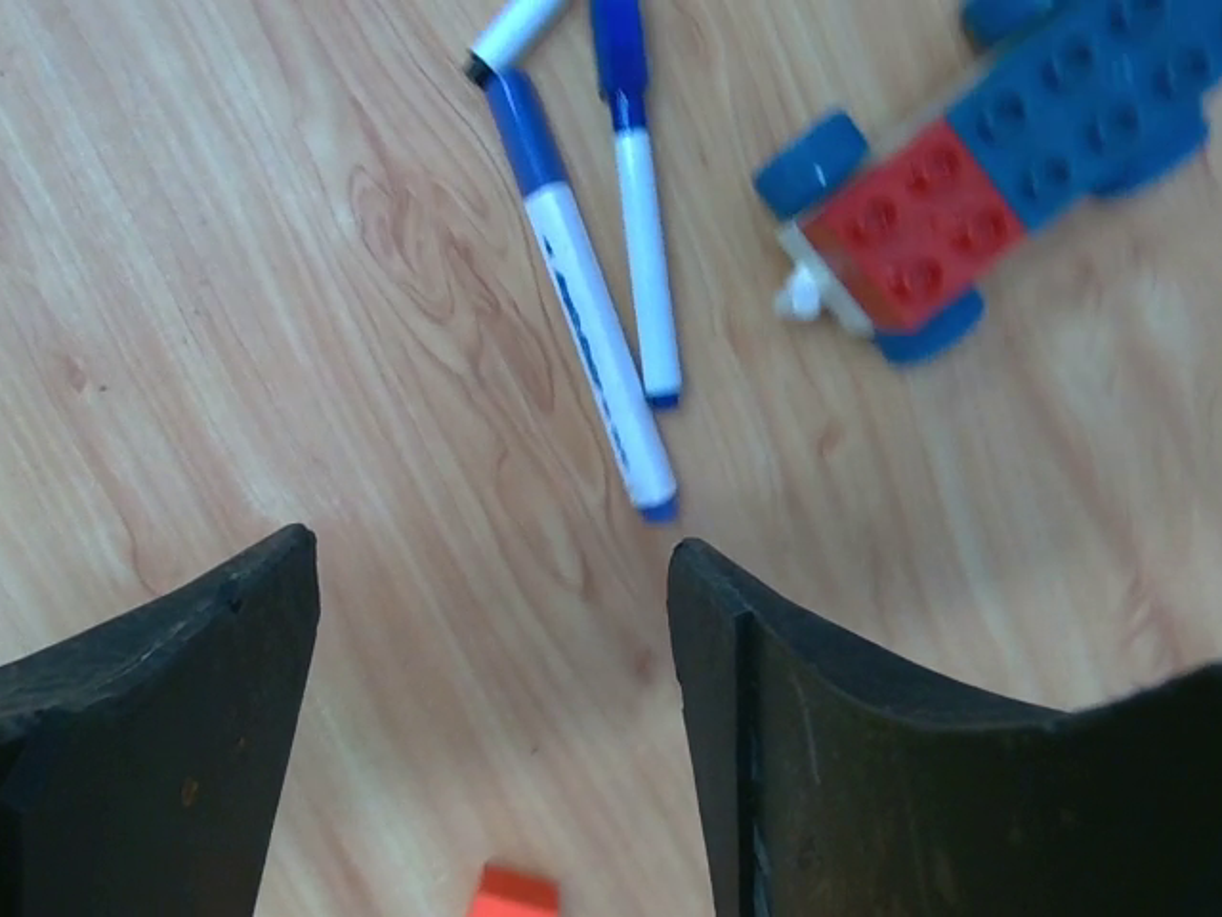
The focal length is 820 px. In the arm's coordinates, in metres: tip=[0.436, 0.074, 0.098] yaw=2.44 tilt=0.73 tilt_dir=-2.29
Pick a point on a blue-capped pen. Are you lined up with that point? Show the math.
Blue-capped pen: at (623, 48)
Spot straight below the gripper: (498, 475)
Error right in the picture ~ 0.032 m
Error up in the picture ~ 0.108 m
Picture right, in the arm's axes = (cos(yaw), sin(yaw)) = (cos(2.44), sin(2.44)) = (-0.764, 0.645)
Picture up, in the arm's axes = (-sin(yaw), cos(yaw)) = (-0.645, -0.764)
Move = error right * picture right + error up * picture up = 0.032 * (-0.764, 0.645) + 0.108 * (-0.645, -0.764) = (-0.094, -0.062) m
Target = tip + move = (0.436, 0.074) + (-0.094, -0.062) = (0.342, 0.012) m
Length of the move = sqrt((-0.094)**2 + (-0.062)**2) = 0.113 m
Lined up (within 0.02 m)? 0.113 >= 0.02, so no
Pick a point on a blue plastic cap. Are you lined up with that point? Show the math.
Blue plastic cap: at (510, 94)
Spot straight below the gripper: (498, 475)
Error right in the picture ~ 0.005 m
Error up in the picture ~ 0.098 m
Picture right, in the arm's axes = (cos(yaw), sin(yaw)) = (cos(2.44), sin(2.44)) = (-0.764, 0.645)
Picture up, in the arm's axes = (-sin(yaw), cos(yaw)) = (-0.645, -0.764)
Move = error right * picture right + error up * picture up = 0.005 * (-0.764, 0.645) + 0.098 * (-0.645, -0.764) = (-0.067, -0.072) m
Target = tip + move = (0.436, 0.074) + (-0.067, -0.072) = (0.369, 0.002) m
Length of the move = sqrt((-0.067)**2 + (-0.072)**2) = 0.098 m
Lined up (within 0.02 m)? 0.098 >= 0.02, so no
